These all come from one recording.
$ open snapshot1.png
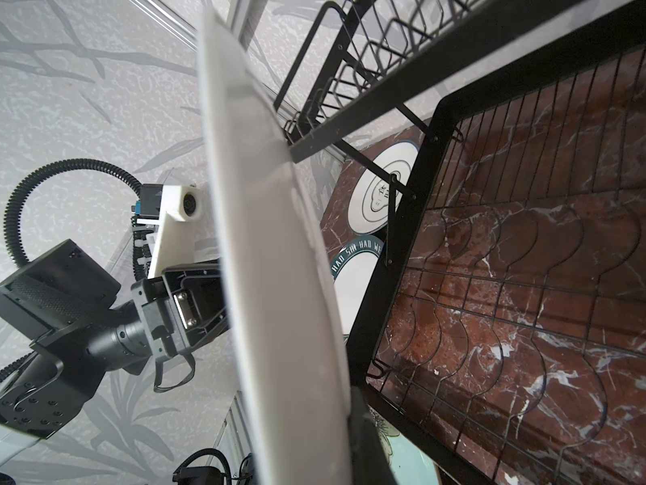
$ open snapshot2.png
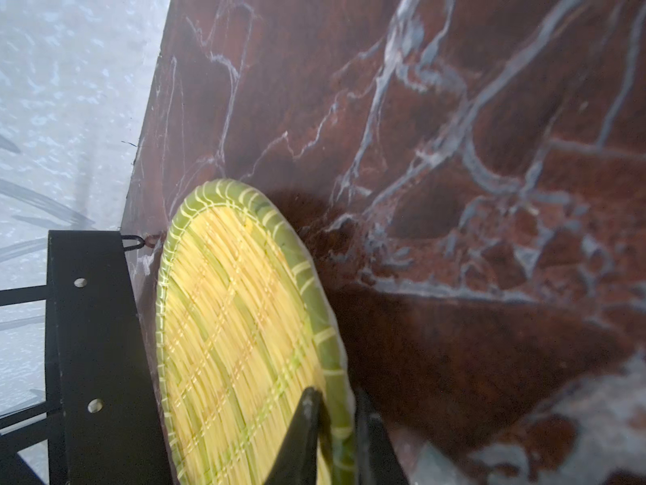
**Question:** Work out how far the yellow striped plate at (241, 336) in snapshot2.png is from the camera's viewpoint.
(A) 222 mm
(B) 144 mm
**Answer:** B

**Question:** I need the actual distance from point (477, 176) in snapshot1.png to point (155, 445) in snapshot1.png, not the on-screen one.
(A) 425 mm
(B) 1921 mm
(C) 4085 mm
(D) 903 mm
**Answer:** D

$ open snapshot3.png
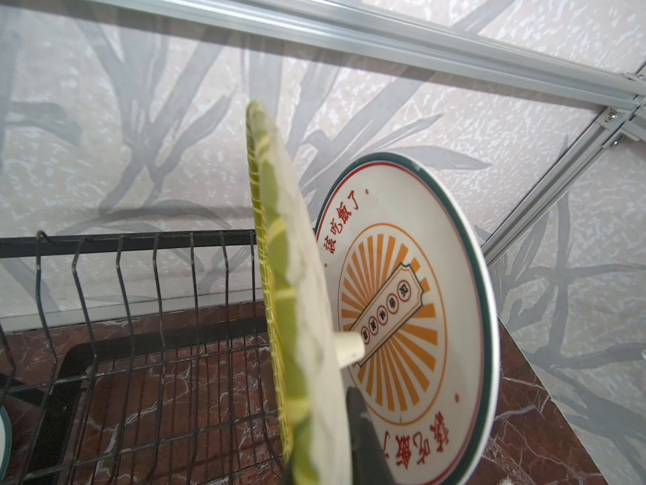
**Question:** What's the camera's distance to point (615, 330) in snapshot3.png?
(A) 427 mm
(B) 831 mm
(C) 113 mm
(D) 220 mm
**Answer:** A

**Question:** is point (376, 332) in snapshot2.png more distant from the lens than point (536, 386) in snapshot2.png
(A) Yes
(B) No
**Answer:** A

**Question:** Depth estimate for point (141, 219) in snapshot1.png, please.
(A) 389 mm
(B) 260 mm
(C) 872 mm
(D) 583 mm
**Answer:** B

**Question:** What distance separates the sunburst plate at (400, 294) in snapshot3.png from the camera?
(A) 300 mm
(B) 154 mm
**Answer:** B

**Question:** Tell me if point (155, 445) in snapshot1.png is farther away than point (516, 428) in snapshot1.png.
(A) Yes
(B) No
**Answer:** A

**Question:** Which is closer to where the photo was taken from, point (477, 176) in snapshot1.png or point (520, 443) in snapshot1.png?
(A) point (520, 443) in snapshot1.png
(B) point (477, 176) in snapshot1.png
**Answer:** A

